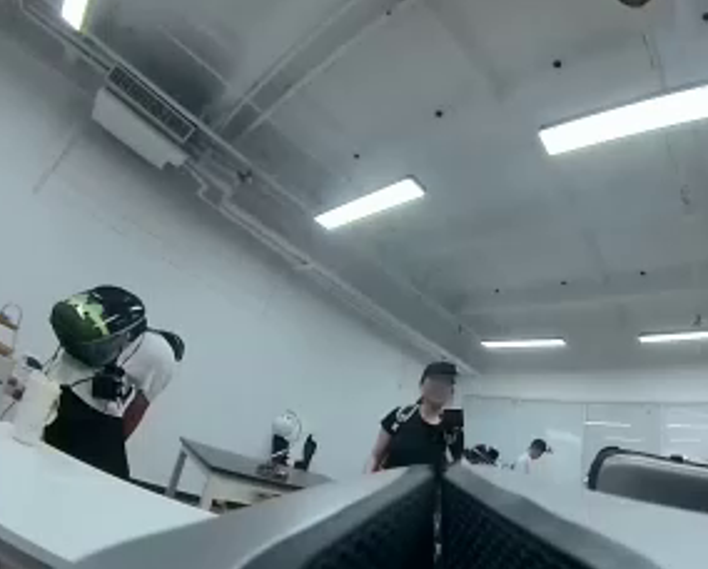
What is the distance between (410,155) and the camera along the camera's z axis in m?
3.388

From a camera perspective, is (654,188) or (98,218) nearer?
(654,188)

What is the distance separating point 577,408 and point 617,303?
1592 millimetres

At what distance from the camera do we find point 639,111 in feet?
4.447

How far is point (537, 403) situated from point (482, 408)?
917 millimetres

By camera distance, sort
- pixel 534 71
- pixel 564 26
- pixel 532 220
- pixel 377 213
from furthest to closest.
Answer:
pixel 377 213 > pixel 532 220 > pixel 534 71 > pixel 564 26

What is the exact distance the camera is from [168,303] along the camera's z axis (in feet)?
11.752

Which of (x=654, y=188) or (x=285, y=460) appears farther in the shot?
(x=285, y=460)

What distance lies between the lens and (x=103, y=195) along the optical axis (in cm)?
325.3

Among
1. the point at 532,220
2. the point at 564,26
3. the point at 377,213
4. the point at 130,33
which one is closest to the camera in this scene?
the point at 564,26

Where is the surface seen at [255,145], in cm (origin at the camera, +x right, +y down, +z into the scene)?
(-107.2, -145.2, 389.3)

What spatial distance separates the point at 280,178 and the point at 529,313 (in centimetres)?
387.2

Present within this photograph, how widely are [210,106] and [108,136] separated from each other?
1.039m

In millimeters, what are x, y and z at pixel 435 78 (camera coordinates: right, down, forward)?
(554, -1552, 2546)

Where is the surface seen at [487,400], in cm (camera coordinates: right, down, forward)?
(205.3, 185.7, 546.7)

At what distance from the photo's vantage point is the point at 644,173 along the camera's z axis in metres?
2.474

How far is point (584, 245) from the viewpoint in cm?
357.7

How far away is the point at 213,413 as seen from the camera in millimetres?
3729

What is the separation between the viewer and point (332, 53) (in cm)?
238.1

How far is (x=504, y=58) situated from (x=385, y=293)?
353.1 centimetres

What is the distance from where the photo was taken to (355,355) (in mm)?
4946

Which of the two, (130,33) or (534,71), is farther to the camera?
(130,33)

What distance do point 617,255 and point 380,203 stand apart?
2830mm
